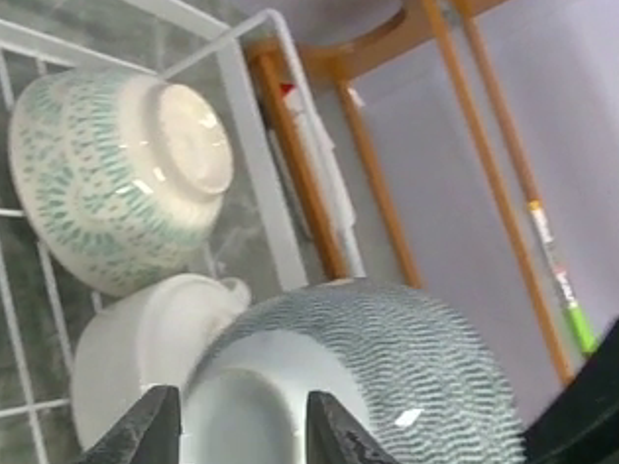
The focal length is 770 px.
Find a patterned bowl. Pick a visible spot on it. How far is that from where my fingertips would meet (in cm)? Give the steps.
Where the fingertips would meet: at (256, 407), depth ≈ 14.9 cm
Patterned bowl: at (122, 158), depth ≈ 32.5 cm
Ahead = object depth - fingertip depth = 32.5 - 14.9 = 17.6 cm
Right of the fingertips ≈ -5.5 cm
Down from the fingertips ≈ -8.3 cm
Straight-line distance = √(ahead² + right² + down²) = √(17.6² + (-5.5)² + (-8.3)²) = 20.2 cm
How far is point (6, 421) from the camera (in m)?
0.349
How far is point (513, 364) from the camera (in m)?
0.753
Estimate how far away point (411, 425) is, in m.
0.198
